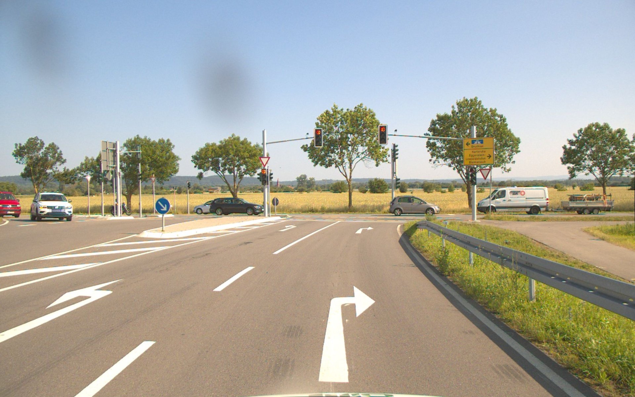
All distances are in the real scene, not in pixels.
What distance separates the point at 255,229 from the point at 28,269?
15.4 meters

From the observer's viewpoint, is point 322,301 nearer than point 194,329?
No

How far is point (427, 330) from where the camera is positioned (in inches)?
245

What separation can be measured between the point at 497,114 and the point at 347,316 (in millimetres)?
57847

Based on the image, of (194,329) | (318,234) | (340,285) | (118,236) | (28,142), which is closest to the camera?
(194,329)

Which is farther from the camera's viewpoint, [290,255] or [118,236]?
[118,236]

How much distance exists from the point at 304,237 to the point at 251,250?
213 inches

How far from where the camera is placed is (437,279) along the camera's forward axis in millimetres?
10274

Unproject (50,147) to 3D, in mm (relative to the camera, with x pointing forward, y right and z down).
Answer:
(71778, -36596, -6144)

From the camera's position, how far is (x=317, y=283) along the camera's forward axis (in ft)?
31.1

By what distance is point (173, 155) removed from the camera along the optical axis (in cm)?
7270

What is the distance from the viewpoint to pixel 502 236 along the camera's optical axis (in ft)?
89.2

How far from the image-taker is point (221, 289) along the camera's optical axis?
28.5 feet

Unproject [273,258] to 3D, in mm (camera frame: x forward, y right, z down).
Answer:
(13274, -1225, 1508)

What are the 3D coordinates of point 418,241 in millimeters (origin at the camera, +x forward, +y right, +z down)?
(18420, 3303, 1501)

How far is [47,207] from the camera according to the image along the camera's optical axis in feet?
101

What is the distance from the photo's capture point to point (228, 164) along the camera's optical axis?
6667 centimetres

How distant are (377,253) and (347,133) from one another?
52.0m

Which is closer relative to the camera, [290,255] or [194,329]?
[194,329]

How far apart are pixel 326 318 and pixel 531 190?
4301cm

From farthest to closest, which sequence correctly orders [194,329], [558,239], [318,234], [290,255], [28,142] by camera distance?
1. [28,142]
2. [558,239]
3. [318,234]
4. [290,255]
5. [194,329]

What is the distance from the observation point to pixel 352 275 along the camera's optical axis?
34.7 feet

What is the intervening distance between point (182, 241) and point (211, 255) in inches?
203
